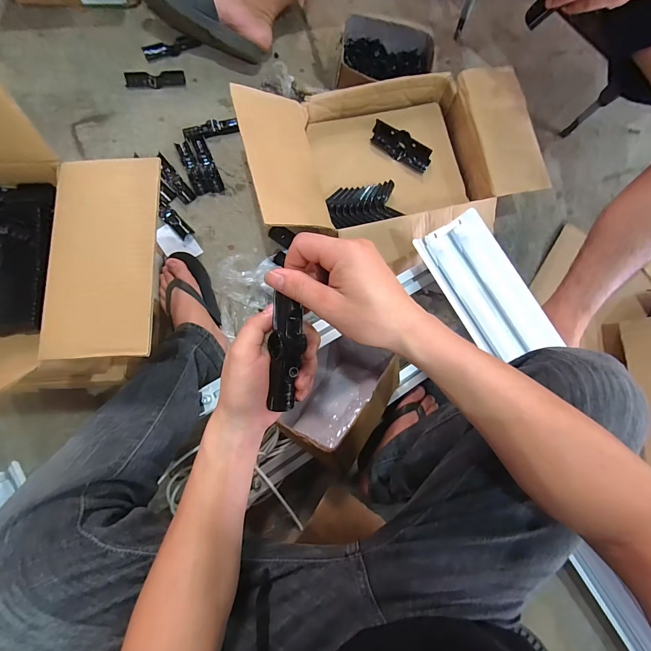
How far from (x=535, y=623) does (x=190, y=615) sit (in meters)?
0.751

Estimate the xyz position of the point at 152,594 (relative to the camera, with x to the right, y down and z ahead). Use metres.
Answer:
(-0.140, 0.219, 0.269)

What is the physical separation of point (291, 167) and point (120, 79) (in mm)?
534

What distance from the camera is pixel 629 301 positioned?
769mm

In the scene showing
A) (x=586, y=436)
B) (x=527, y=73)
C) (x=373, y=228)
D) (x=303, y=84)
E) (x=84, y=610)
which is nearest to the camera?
(x=586, y=436)

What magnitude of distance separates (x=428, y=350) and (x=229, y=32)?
851 millimetres

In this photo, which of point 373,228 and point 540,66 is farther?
point 540,66

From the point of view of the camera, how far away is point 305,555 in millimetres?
380

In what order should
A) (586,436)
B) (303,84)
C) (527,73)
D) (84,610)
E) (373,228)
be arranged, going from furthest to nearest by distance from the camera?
(527,73)
(303,84)
(373,228)
(84,610)
(586,436)

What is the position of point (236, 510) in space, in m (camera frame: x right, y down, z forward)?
(-0.082, 0.171, 0.305)

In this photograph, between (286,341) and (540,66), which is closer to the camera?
(286,341)

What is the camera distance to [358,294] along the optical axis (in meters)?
0.250

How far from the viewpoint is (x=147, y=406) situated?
433mm

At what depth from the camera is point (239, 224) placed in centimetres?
73.2

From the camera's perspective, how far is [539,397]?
0.840 feet

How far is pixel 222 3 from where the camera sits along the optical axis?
27.66 inches

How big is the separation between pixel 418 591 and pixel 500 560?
89 millimetres

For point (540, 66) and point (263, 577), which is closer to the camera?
point (263, 577)

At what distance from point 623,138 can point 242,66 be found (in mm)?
982

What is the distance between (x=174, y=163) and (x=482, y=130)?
64.4 centimetres

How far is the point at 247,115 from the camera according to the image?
22.03 inches

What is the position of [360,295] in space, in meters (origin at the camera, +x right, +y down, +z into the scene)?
(0.026, -0.022, 0.250)

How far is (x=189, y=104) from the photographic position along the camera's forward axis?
761mm
